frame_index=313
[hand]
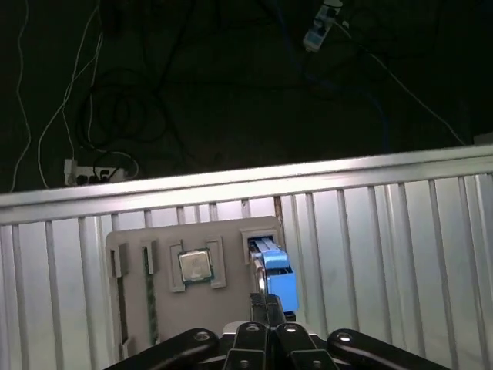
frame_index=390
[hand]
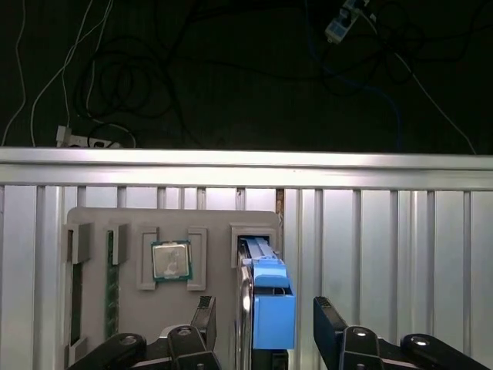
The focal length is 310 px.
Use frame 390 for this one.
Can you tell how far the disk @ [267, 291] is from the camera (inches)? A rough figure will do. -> 6 in.
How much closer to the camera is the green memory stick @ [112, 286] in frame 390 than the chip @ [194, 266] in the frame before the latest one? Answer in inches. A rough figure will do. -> 3 in.
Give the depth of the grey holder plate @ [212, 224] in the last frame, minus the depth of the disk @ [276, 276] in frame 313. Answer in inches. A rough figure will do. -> 3 in.
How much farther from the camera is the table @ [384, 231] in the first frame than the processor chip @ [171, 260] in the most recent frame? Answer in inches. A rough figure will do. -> 4 in.
